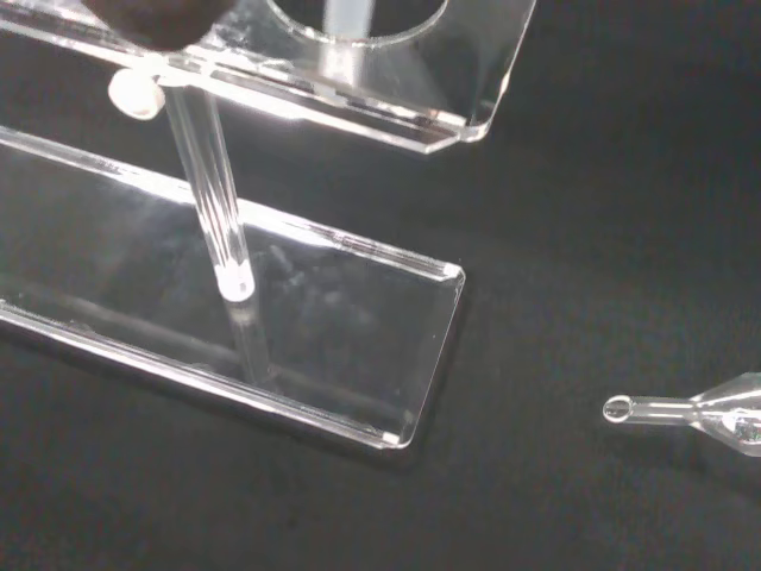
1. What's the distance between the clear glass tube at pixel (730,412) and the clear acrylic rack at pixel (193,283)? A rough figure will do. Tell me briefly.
Around 247 mm.
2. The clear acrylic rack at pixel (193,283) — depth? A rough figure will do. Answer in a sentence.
The clear acrylic rack at pixel (193,283) sits about 346 mm away.
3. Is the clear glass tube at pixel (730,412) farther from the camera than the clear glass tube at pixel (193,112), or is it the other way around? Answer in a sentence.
I think the clear glass tube at pixel (730,412).
